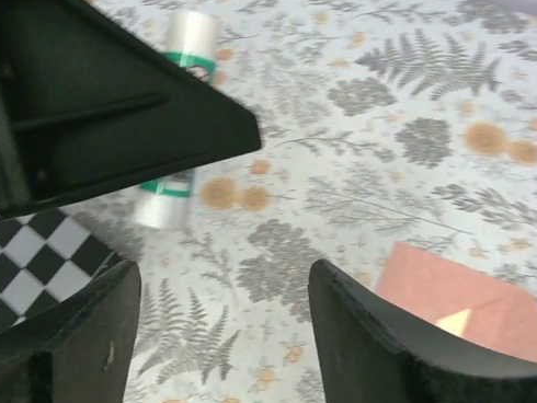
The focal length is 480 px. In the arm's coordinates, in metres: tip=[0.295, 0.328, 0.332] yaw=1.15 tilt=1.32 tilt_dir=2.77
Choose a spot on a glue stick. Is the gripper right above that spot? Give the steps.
Glue stick: at (161, 207)
Spot straight below the gripper: (295, 377)
Offset right in the picture ≈ -0.020 m
Offset up in the picture ≈ 0.024 m
Picture right, in the arm's axes = (cos(yaw), sin(yaw)) = (cos(1.15), sin(1.15)) = (0.408, 0.913)
Picture up, in the arm's axes = (-sin(yaw), cos(yaw)) = (-0.913, 0.408)
Move = offset right × picture right + offset up × picture up = -0.020 × (0.408, 0.913) + 0.024 × (-0.913, 0.408) = (-0.030, -0.008) m
Goal = tip + move = (0.295, 0.328) + (-0.030, -0.008) = (0.265, 0.320) m
Distance to move = √((-0.030)² + (-0.008)²) = 0.031 m
Lined up (within 0.02 m)? 0.031 ≥ 0.02, so no
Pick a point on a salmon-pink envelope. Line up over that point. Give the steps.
Salmon-pink envelope: at (483, 310)
Spot straight below the gripper: (295, 377)
Offset right in the picture ≈ 0.174 m
Offset up in the picture ≈ 0.054 m
Picture right, in the arm's axes = (cos(yaw), sin(yaw)) = (cos(1.15), sin(1.15)) = (0.408, 0.913)
Picture up, in the arm's axes = (-sin(yaw), cos(yaw)) = (-0.913, 0.408)
Move = offset right × picture right + offset up × picture up = 0.174 × (0.408, 0.913) + 0.054 × (-0.913, 0.408) = (0.022, 0.181) m
Goal = tip + move = (0.295, 0.328) + (0.022, 0.181) = (0.317, 0.509) m
Distance to move = √(0.022² + 0.181²) = 0.182 m
Lined up already (within 0.02 m)? 0.182 ≥ 0.02, so no
